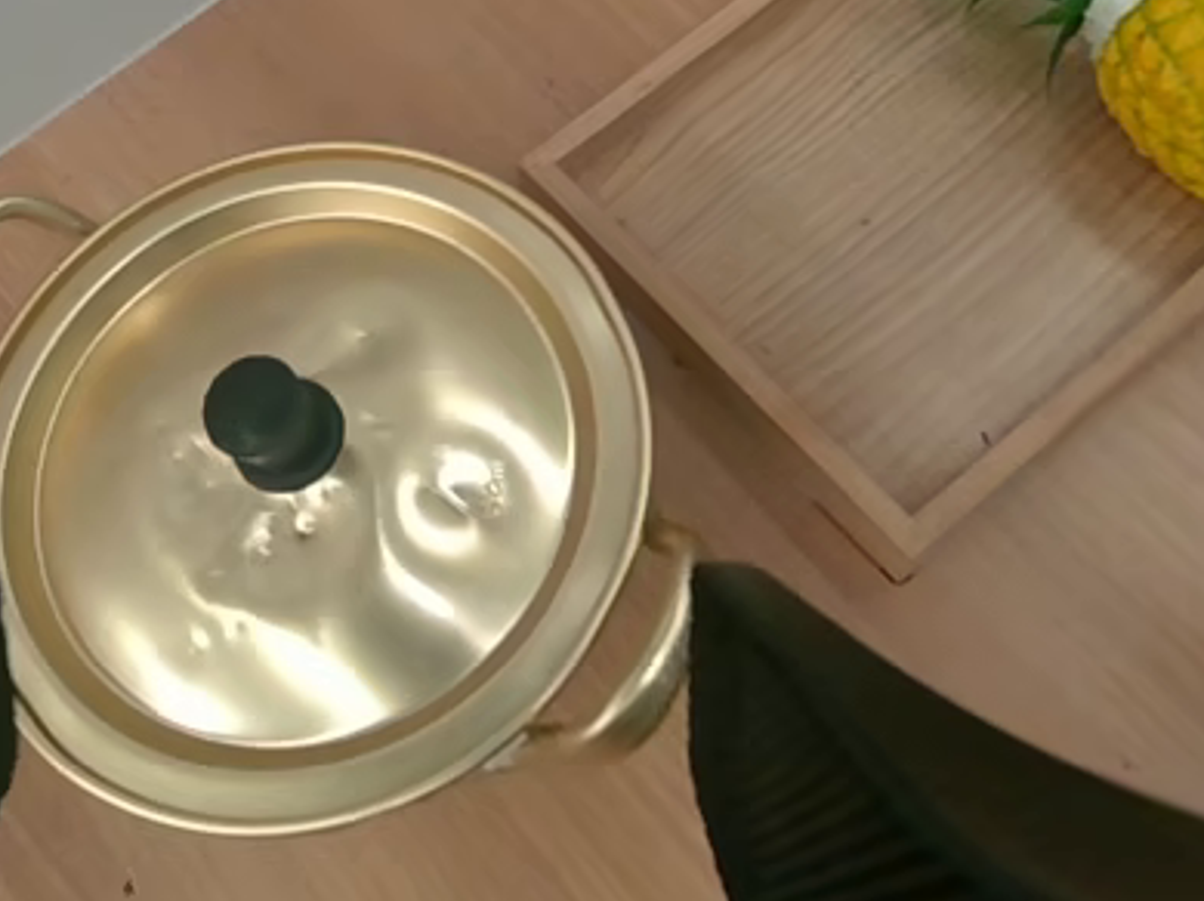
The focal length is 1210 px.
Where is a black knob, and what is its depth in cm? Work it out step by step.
Position in the image: (276, 418)
Edges: (225, 367), (323, 474)
Size in pixels = √((323 - 225)² + (474 - 367)²) = 145 px
Actual size ≈ 3.4 cm
Distance = focal length × actual size / size in pixels = 1210 × 3.4 / 145 = 28.4 cm
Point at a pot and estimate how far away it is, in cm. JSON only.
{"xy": [304, 476], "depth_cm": 27.5}
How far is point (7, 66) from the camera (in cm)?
40.9
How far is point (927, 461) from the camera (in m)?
0.323
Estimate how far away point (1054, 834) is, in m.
0.063
